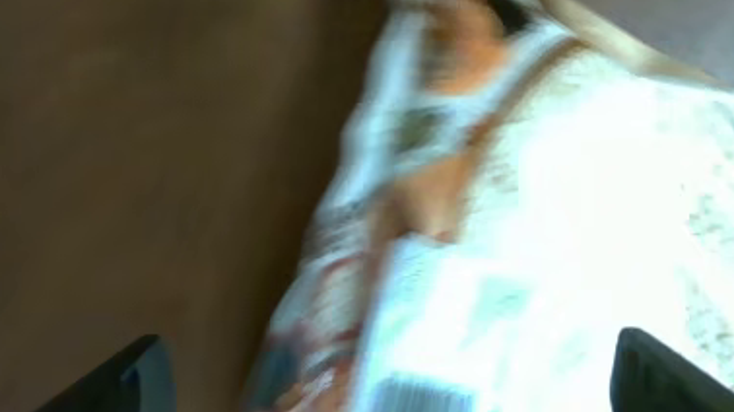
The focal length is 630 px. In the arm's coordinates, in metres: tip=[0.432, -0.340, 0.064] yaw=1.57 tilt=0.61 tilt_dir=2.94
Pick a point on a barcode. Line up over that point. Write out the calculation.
Barcode: pixel (422, 411)
Going straight down, the gripper lands at: (361, 318)
Gap right in the picture ≈ 0.015 m
Gap up in the picture ≈ -0.021 m
Picture right, in the arm's axes = (cos(yaw), sin(yaw)) = (cos(1.57), sin(1.57)) = (0.001, 1.000)
Picture up, in the arm's axes = (-sin(yaw), cos(yaw)) = (-1.000, 0.001)
Move = gap right × picture right + gap up × picture up = 0.015 × (0.001, 1.000) + (-0.021) × (-1.000, 0.001) = (0.021, 0.015) m
Target = tip + move = (0.432, -0.340) + (0.021, 0.015) = (0.453, -0.325) m
Length of the move = √(0.021² + 0.015²) = 0.026 m
Lined up to begin with (within 0.02 m)? 0.026 ≥ 0.02, so no
